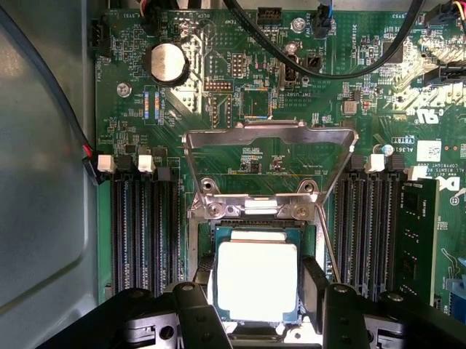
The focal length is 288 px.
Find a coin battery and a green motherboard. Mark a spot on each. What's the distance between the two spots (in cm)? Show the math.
Coin battery: pixel (168, 61), depth ≈ 15.1 cm
Green motherboard: pixel (240, 102), depth ≈ 15.7 cm
Gap across the image ≈ 4.3 cm
Depth gap = 15.7 - 15.1 = 0.6 cm
Total distance = √(gap across the image² + depth gap²) = √(4.3² + 0.6²) = 4.3 cm
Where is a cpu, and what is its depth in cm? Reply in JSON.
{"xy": [255, 269], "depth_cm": 15.3}
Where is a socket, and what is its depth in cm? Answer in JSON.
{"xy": [247, 223], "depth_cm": 15.6}
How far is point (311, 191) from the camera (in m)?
0.16
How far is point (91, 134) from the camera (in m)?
0.15
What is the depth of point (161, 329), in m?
0.09
